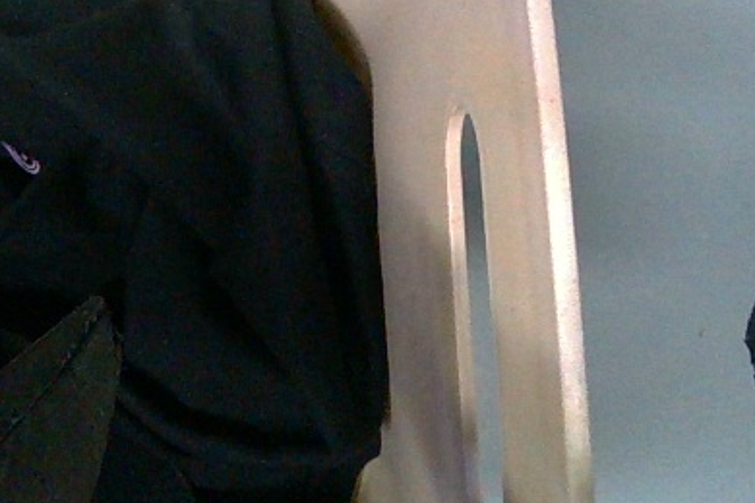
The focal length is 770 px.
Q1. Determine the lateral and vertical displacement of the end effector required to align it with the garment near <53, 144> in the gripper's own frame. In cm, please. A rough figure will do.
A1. left: 11, then down: 6

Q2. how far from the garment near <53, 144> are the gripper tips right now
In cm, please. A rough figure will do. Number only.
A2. 20

